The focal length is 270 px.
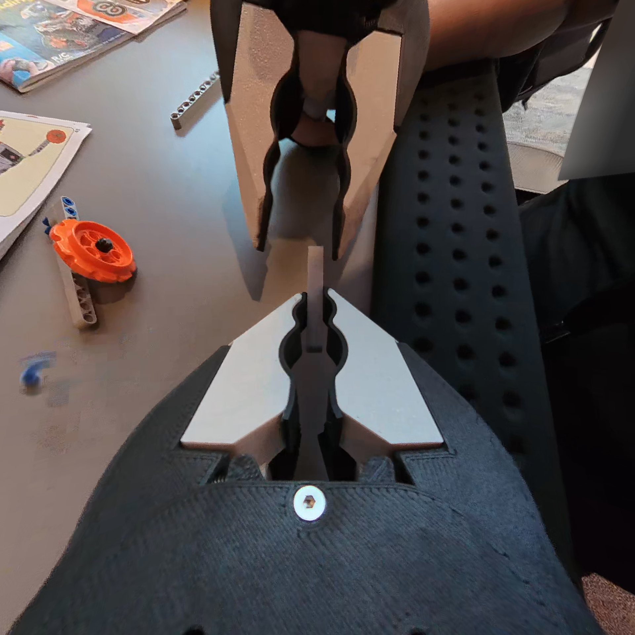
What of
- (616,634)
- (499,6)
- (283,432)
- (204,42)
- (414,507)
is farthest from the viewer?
(616,634)

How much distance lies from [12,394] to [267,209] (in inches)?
6.50

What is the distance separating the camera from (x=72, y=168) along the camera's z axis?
0.194 meters

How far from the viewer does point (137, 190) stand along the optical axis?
0.632 feet

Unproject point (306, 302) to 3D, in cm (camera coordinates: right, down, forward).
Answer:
(-0.5, -0.8, 13.2)

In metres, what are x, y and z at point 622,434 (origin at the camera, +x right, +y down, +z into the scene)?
(0.169, 0.065, 0.147)

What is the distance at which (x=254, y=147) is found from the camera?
121mm

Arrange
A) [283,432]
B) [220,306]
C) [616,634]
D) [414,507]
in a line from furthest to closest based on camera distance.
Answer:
[616,634], [220,306], [283,432], [414,507]

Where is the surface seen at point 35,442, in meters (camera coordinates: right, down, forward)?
(-0.141, 0.063, 0.133)

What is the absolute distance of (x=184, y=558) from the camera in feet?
0.143

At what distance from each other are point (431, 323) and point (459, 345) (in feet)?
0.062

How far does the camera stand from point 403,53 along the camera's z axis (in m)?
0.122

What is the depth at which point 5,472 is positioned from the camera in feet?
0.420

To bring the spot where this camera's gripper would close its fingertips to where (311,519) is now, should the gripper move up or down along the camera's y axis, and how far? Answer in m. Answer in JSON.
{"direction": "down", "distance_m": 0.054}

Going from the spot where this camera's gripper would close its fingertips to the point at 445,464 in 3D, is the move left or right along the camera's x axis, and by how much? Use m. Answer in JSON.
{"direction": "right", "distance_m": 0.029}

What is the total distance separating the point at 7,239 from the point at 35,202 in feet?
0.108

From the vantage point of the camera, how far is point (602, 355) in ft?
0.501

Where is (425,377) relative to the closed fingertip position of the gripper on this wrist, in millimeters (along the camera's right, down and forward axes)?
(34, 33, -71)

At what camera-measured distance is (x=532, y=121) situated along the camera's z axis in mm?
1419

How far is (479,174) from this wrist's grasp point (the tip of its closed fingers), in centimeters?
15.7

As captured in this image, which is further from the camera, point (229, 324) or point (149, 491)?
point (229, 324)

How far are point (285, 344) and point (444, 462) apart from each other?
0.059 meters

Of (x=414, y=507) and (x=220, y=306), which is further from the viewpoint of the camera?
(x=220, y=306)

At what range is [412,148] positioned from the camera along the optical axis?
0.201 m

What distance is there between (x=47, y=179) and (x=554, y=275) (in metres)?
0.357

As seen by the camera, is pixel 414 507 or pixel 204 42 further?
pixel 204 42

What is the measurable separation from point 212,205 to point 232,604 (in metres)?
0.208
